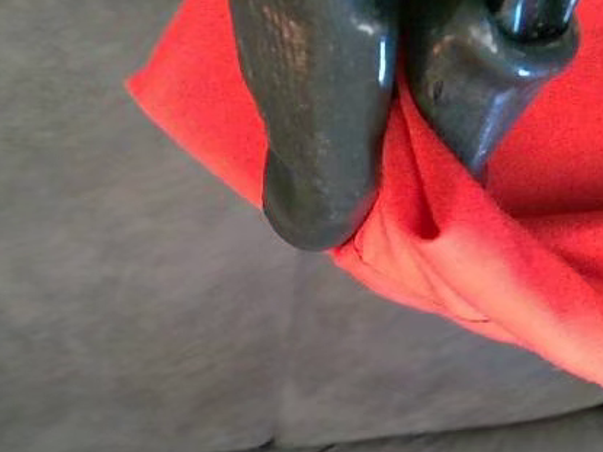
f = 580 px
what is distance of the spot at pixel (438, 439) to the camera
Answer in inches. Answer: It's 26.7 inches away.
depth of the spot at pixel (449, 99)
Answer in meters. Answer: It's about 0.061 meters away.
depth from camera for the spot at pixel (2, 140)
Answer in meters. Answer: Close to 0.362 meters.
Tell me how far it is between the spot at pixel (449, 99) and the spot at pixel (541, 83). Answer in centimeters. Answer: Just about 1.0 centimeters.
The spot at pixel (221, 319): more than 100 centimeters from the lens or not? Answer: nope
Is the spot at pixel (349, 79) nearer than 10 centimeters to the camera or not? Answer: yep
